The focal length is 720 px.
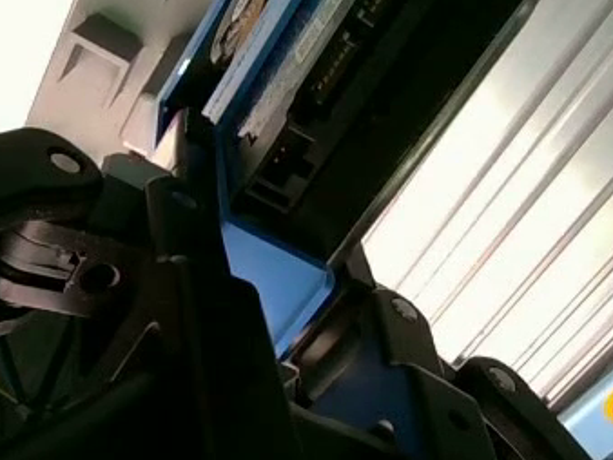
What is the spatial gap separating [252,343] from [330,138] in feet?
0.170

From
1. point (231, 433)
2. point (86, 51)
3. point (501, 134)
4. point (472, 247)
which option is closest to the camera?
point (231, 433)

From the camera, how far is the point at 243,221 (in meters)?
0.134

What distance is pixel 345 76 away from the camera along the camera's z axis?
128 mm

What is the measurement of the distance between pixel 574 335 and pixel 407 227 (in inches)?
6.24

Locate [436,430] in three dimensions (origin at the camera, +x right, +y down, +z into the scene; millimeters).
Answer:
(17, 26, 97)

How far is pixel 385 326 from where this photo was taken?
0.407 feet

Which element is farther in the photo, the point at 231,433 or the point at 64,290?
the point at 64,290

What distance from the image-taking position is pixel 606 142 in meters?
0.491

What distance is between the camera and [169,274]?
98mm

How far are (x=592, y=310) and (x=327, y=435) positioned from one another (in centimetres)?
50.4

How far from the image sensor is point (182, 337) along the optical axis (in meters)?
0.088

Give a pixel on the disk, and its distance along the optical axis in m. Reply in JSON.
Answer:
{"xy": [347, 15], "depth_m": 0.127}

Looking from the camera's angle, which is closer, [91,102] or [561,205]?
[91,102]

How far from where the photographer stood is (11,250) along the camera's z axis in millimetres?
105

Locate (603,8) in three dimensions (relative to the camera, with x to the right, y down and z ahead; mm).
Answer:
(171, -130, 450)

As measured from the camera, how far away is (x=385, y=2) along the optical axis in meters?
0.124

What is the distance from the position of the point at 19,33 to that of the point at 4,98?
4.6 cm
